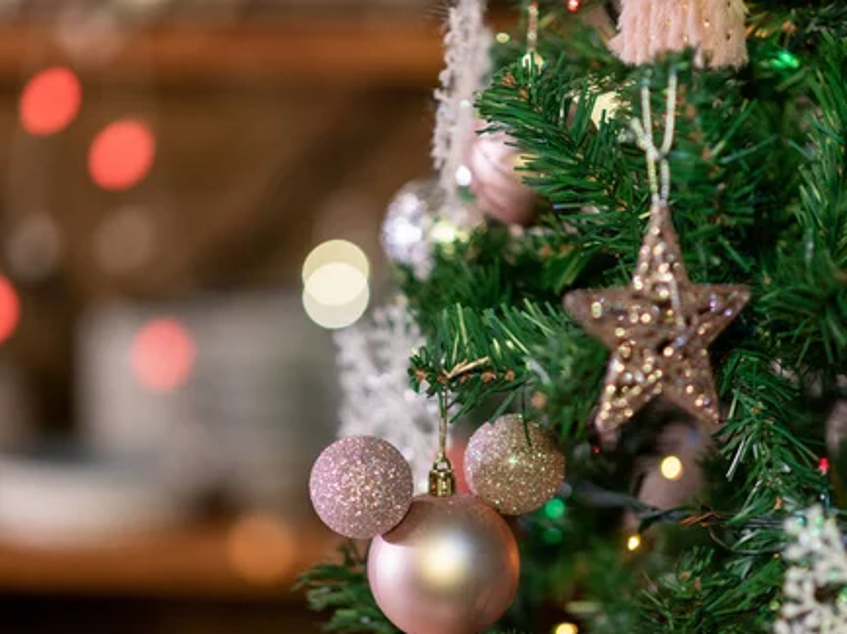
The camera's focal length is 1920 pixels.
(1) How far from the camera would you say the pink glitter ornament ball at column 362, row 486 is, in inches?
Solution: Approx. 30.1 in
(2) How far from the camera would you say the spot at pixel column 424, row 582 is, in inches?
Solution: Approx. 30.2 in
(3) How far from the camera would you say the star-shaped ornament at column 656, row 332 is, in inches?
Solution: Approx. 29.2 in
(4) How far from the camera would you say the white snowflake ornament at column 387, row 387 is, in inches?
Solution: Approx. 37.1 in
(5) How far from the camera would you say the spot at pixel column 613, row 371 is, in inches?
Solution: Approx. 28.9 in
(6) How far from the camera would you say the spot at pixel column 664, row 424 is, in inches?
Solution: Approx. 34.7 in
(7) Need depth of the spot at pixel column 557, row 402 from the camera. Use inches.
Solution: Approx. 28.6 in
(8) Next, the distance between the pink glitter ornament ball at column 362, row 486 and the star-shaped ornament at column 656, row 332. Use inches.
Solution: Approx. 5.2 in
